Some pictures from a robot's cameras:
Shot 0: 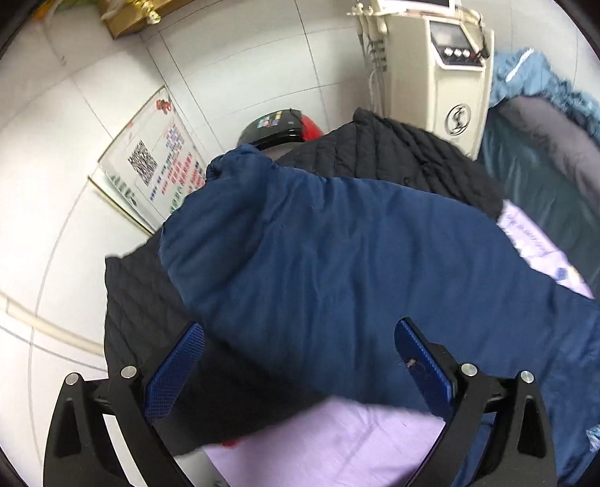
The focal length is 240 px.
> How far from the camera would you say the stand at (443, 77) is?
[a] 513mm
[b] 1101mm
[a] 513mm
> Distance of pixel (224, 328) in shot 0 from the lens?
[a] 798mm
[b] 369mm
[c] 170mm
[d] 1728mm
[c] 170mm
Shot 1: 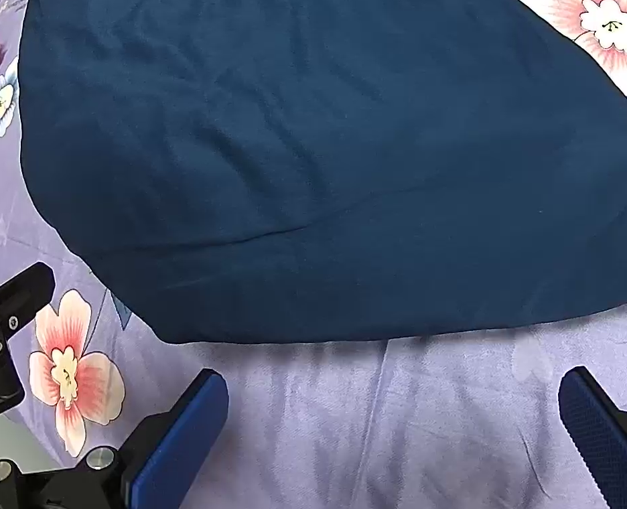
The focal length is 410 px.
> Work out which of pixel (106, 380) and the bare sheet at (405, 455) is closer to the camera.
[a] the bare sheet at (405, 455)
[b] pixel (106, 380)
[a] the bare sheet at (405, 455)
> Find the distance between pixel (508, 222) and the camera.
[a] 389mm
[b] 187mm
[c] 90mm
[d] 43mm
[b] 187mm
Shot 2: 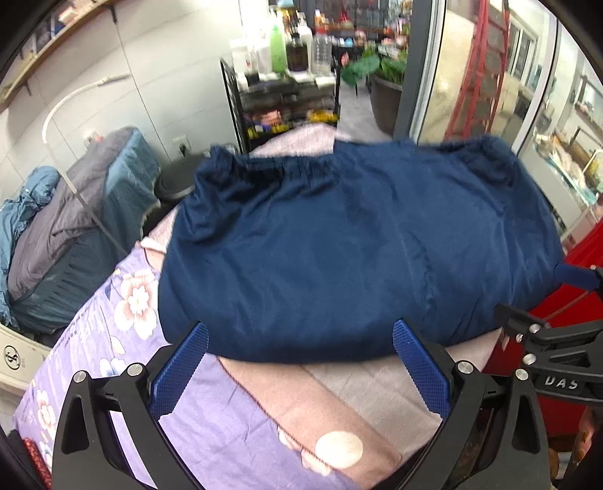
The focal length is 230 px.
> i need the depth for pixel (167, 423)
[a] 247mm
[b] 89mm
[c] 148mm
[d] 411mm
[a] 247mm
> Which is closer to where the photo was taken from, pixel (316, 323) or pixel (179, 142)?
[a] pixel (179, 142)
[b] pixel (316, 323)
[b] pixel (316, 323)
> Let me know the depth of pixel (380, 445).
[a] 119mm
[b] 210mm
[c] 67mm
[b] 210mm
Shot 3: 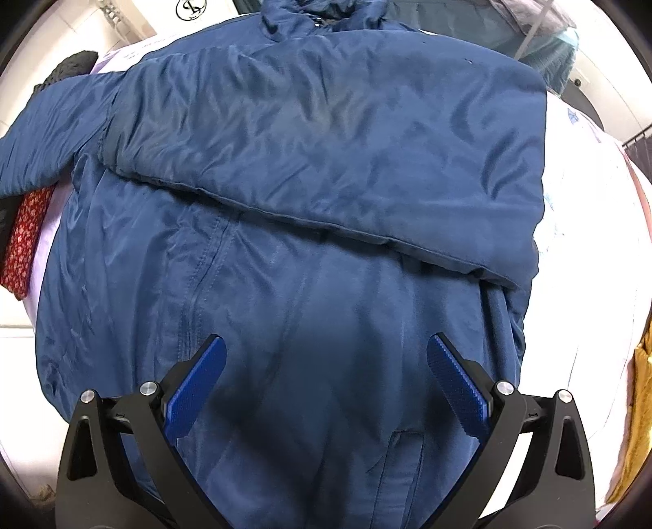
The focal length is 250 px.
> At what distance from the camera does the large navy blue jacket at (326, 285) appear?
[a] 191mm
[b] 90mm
[a] 191mm
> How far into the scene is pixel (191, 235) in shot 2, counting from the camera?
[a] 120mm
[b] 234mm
[b] 234mm
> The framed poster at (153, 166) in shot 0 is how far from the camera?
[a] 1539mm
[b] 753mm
[b] 753mm
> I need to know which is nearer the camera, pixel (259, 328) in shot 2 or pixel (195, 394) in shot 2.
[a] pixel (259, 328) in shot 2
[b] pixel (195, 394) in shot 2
[a] pixel (259, 328) in shot 2
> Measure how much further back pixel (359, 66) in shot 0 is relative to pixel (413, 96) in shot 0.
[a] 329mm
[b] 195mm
[b] 195mm
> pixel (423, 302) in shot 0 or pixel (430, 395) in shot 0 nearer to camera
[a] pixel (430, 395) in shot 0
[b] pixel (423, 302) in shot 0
[a] pixel (430, 395) in shot 0
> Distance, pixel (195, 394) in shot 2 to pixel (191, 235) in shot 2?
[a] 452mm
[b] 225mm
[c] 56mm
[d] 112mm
[b] 225mm
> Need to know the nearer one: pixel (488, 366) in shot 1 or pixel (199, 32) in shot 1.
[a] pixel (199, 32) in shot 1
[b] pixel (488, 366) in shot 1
[a] pixel (199, 32) in shot 1
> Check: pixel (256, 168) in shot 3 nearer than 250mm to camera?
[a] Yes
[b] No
[a] Yes
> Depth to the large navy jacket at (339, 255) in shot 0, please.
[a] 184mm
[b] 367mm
[a] 184mm
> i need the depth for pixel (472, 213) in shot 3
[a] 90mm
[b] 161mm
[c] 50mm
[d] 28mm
[b] 161mm
